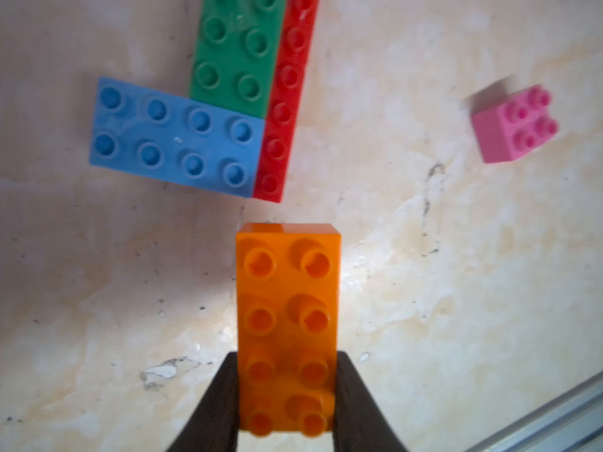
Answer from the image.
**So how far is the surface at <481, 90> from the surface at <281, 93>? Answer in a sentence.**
A string stretched from the surface at <481, 90> to the surface at <281, 93> would measure 5.3 inches.

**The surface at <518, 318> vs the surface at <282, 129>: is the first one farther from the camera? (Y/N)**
Y

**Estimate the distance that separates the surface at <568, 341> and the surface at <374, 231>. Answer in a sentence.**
The actual distance between the surface at <568, 341> and the surface at <374, 231> is close to 7.4 inches.

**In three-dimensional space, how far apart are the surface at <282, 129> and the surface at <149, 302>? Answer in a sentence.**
The real-world distance between the surface at <282, 129> and the surface at <149, 302> is approximately 4.5 inches.

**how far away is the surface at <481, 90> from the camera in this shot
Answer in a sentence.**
In this image, the depth of the surface at <481, 90> is roughly 6.6 inches.

